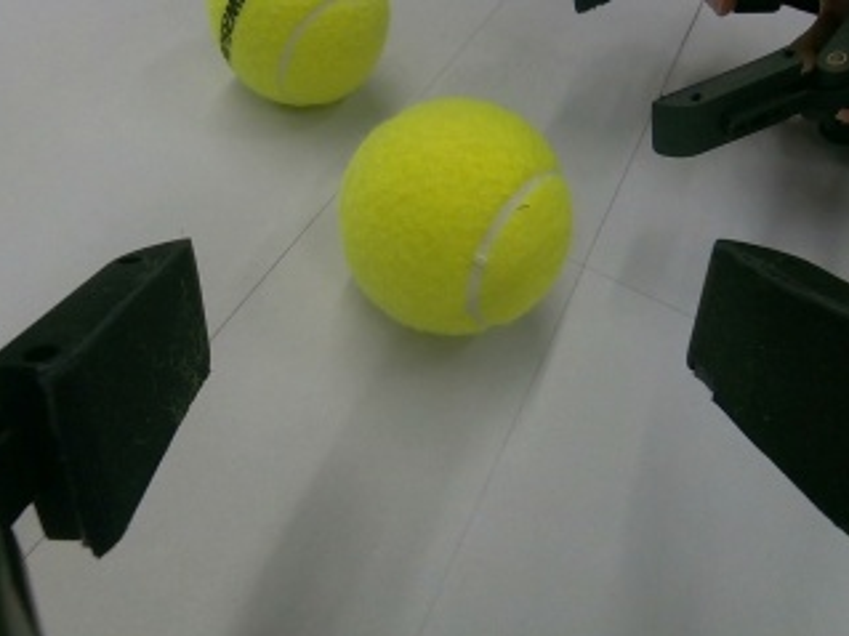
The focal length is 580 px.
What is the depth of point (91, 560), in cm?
13.8
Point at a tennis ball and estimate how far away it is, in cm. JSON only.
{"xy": [453, 200], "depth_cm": 13.8}
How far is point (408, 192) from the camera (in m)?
0.141
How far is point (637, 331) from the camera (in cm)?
19.8
